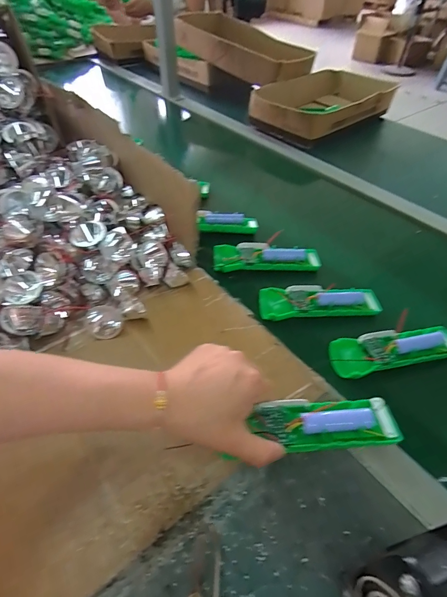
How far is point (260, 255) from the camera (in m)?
0.54
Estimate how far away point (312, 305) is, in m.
0.48
